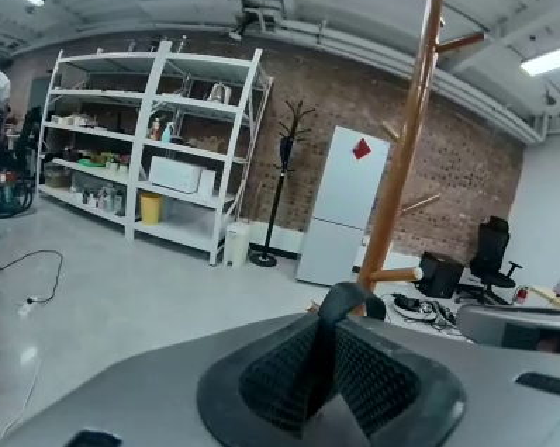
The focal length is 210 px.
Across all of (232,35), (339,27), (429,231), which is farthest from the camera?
(429,231)

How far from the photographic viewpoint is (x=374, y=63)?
1.79 meters

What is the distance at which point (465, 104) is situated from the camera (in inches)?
69.76

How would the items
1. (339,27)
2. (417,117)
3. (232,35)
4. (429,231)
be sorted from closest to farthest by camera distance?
(417,117)
(232,35)
(339,27)
(429,231)

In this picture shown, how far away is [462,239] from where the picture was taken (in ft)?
7.32

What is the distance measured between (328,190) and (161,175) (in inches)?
59.54

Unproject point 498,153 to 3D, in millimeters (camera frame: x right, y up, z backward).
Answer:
(2954, 951, -1885)

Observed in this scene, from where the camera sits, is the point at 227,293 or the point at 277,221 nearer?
the point at 227,293

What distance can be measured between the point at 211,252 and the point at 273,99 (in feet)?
5.61

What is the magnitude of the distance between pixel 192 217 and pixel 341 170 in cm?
174.3

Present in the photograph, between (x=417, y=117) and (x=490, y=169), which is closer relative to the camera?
(x=417, y=117)

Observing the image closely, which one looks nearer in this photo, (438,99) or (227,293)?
(227,293)

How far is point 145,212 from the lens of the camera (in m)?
1.99

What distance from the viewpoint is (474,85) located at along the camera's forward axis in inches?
64.96

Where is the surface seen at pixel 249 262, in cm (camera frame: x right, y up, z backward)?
(-31.8, -40.2, -222.1)

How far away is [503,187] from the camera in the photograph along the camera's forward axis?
1.97 metres

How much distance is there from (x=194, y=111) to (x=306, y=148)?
4.222 feet

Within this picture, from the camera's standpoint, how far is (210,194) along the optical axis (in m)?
2.00

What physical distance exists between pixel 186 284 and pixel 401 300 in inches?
74.21

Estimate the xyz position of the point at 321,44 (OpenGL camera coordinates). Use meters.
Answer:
(0.359, 1.859, -1.750)

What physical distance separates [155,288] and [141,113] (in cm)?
153.8

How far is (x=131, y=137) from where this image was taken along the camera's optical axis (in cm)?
177.2

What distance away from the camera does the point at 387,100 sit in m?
1.98
